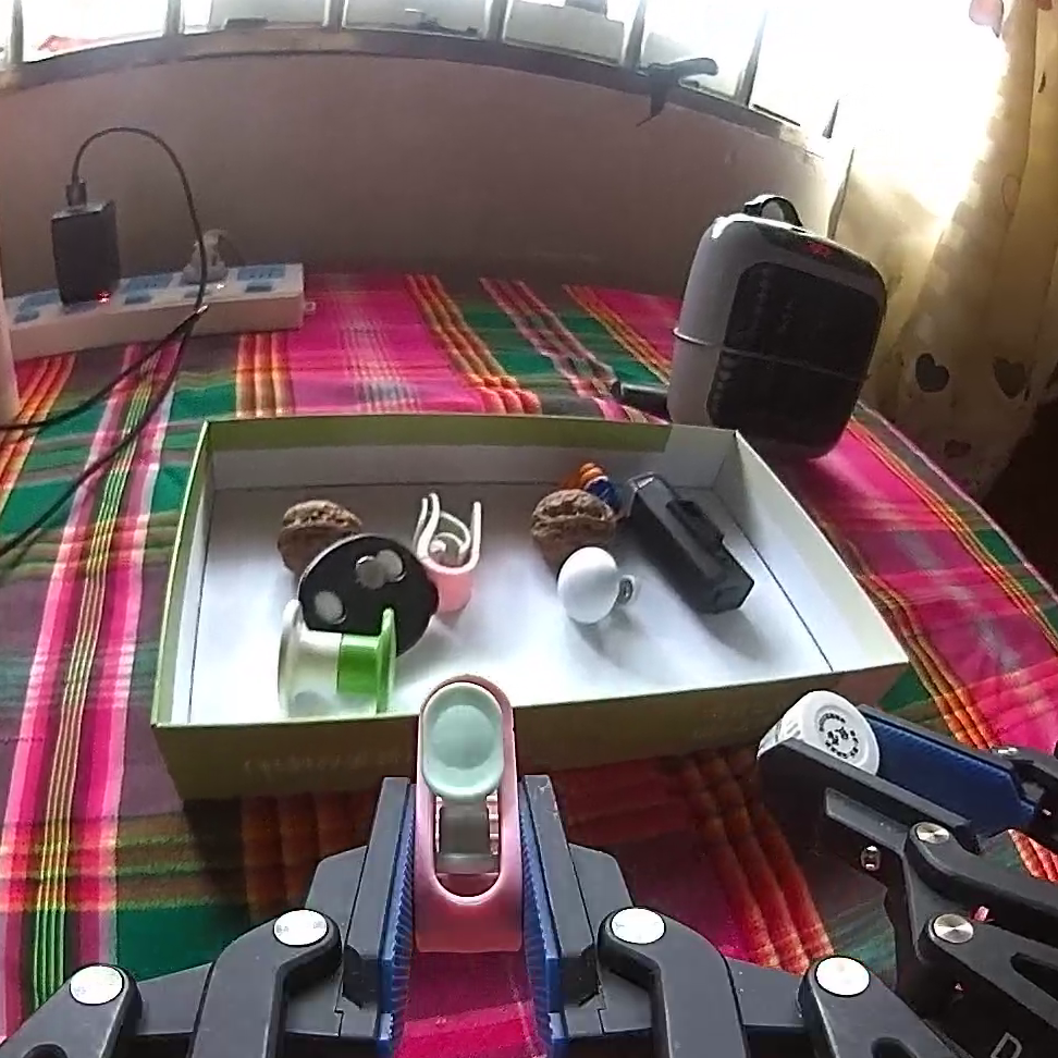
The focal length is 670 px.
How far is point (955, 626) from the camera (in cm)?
27.5
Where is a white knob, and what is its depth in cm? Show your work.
Pixel: (590, 585)
Opposite edges: (564, 611), (616, 562)
Apparent size = √((616 − 564)² + (611 − 562)²) = 71 px
Real size ≈ 2.5 cm
Depth = focal length × real size ÷ apparent size = 670 × 2.5 ÷ 71 = 23.6 cm
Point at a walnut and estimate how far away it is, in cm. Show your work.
Pixel: (318, 530)
Opposite edges: (278, 551), (341, 506)
Apparent size = √((341 − 278)² + (551 − 506)²) = 77 px
Real size ≈ 2.7 cm
Depth = focal length × real size ÷ apparent size = 670 × 2.7 ÷ 77 = 23.5 cm
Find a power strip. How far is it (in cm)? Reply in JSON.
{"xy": [160, 307], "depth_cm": 36.1}
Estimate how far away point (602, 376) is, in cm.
40.2
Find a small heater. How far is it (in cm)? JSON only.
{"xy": [775, 334], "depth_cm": 29.6}
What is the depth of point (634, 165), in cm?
51.9
